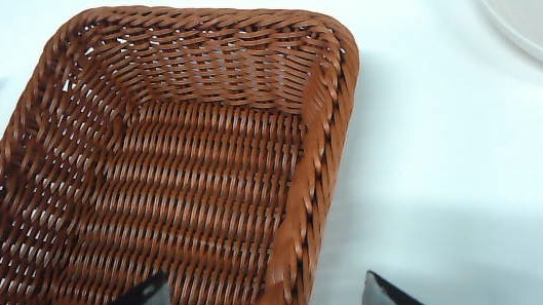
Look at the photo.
Operator: what depth is the basket at 187,155 at
Reply in plain English.
Robot: Around 30.6 centimeters.
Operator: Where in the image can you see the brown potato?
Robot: This photo doesn't show any brown potato.
